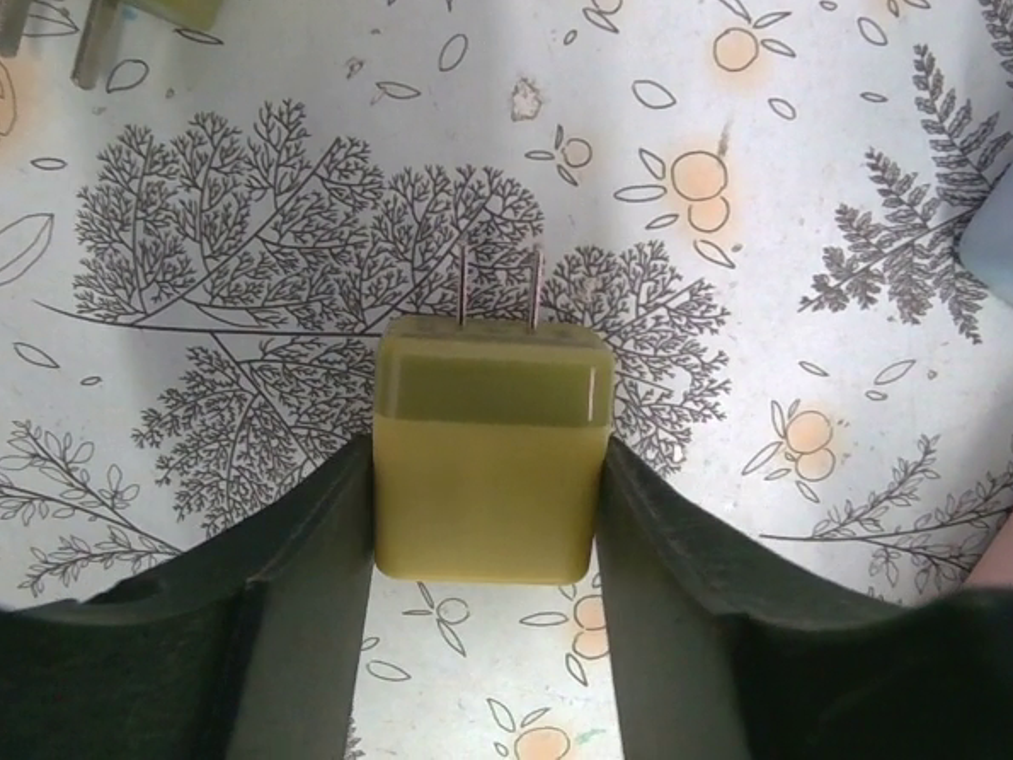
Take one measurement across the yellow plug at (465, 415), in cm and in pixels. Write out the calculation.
Physical size ≈ 4.0 cm
Opposite edges: (375, 413), (612, 420)
Size in the image = √((612 - 375)² + (420 - 413)²) = 237 px
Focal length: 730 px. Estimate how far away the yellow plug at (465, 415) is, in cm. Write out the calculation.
Depth = focal length · physical size / size in the image = 730 · 4.0 / 237 = 12.3 cm
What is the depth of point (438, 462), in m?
0.124
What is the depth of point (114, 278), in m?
0.141
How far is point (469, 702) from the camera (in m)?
0.166
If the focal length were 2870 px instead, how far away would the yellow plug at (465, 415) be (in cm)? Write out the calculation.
Depth = focal length · physical size / size in the image = 2870 · 4.0 / 237 = 48.4 cm
